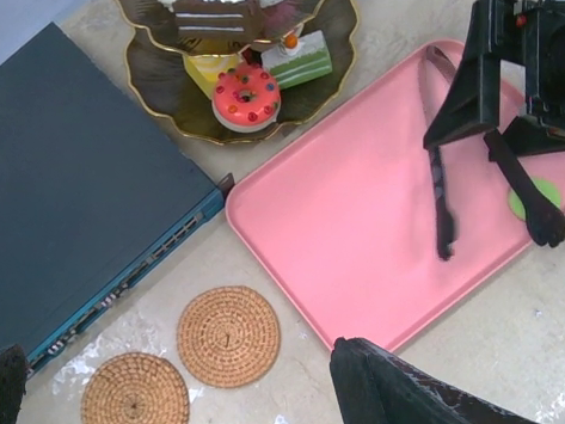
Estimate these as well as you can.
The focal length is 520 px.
Operator: Can you tell me if the red donut is right or left of the pink tray at <331, 212> in this shot?
Robot: left
Operator: From what you can see on screen, is the pink tray at <331, 212> up or down from the red donut?
Robot: down
